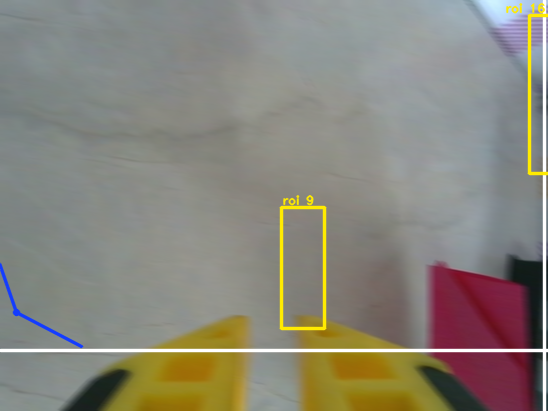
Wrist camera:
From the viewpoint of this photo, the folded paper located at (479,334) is 25 cm away.
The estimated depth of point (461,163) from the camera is 43 cm.
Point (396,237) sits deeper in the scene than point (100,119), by 15 cm.
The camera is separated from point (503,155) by 52 cm.
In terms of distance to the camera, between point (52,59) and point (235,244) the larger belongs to point (235,244).
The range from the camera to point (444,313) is 28 cm.
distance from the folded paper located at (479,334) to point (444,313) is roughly 3 cm
